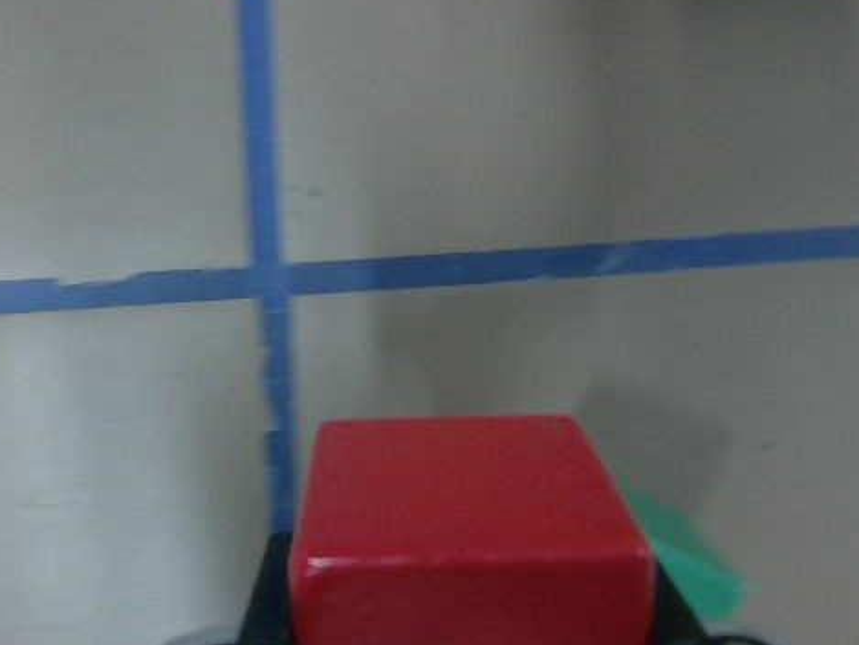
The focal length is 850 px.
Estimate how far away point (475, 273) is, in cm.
25.8
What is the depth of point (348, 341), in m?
0.260
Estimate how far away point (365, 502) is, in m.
0.130
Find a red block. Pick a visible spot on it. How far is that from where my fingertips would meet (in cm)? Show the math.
Where the fingertips would meet: at (451, 577), depth: about 16.0 cm
Red block: at (473, 561), depth: about 11.5 cm
Ahead = object depth - fingertip depth = 11.5 - 16.0 = -4.5 cm
Right of the fingertips: about -0.1 cm
Down from the fingertips: about -1.8 cm
Distance = sqrt(ahead^2 + right^2 + down^2) = sqrt((-4.5)^2 + (-0.1)^2 + (-1.8)^2) = 4.8 cm
